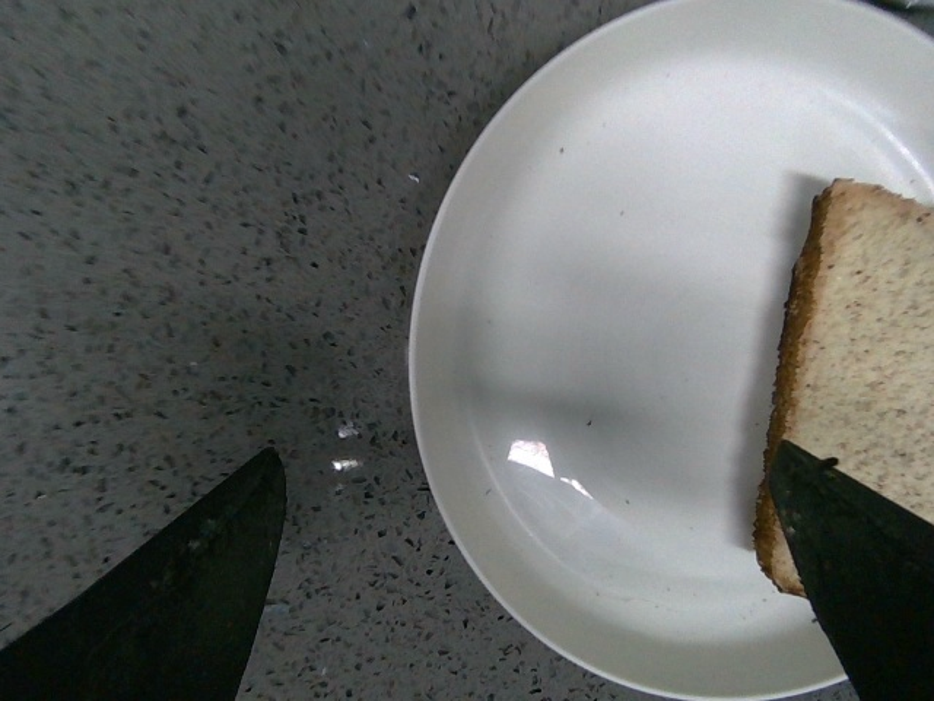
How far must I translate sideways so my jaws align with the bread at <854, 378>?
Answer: right by 94 mm
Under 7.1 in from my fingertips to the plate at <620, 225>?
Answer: yes
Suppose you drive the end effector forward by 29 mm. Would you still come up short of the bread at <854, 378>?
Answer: yes
